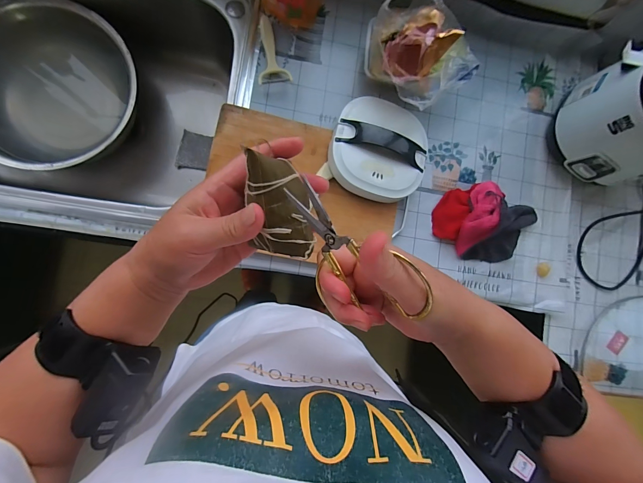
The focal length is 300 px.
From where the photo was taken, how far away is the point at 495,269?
587mm

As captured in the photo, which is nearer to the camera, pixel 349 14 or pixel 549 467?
pixel 549 467

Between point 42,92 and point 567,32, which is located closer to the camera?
point 567,32

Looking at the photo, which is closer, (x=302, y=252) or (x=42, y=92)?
(x=302, y=252)

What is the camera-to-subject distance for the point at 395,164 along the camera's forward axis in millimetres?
521

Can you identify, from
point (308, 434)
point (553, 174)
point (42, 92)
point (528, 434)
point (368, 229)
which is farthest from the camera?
point (42, 92)

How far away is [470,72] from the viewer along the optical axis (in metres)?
0.499

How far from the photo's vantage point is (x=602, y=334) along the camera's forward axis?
592mm

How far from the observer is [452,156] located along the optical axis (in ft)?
1.928

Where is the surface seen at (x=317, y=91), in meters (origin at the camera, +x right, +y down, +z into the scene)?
(-0.007, -0.279, 0.564)

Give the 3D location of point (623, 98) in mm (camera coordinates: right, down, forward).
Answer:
(461, -218, 463)

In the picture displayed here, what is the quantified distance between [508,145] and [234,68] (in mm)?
544

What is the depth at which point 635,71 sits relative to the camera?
461 millimetres

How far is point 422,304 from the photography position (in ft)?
0.617

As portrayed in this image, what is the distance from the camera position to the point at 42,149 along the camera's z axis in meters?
0.629

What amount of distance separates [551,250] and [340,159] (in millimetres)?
452

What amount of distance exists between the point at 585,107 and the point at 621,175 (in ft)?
0.459

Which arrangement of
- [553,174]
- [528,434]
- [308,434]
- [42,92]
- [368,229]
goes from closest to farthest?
[308,434] → [528,434] → [368,229] → [553,174] → [42,92]

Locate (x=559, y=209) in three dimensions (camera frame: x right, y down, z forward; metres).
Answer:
(0.472, -0.064, 0.600)

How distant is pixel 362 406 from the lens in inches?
8.53

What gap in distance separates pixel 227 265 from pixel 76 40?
2.361ft

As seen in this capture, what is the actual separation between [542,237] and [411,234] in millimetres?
265

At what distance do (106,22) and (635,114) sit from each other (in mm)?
938
